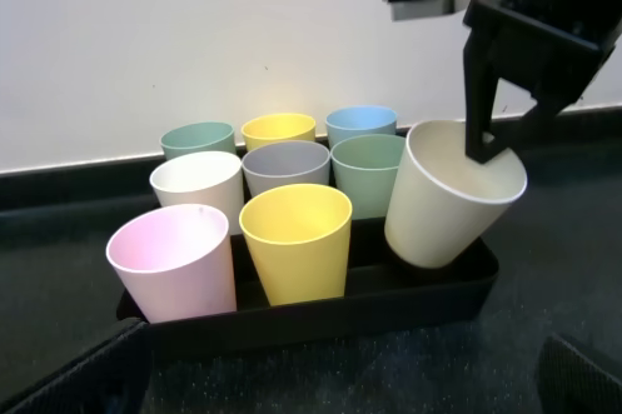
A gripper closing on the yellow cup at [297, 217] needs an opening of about 6.5 centimeters.
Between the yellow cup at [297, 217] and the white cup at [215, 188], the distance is 7.3 centimeters.
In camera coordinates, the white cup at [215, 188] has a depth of 32.7 centimeters.
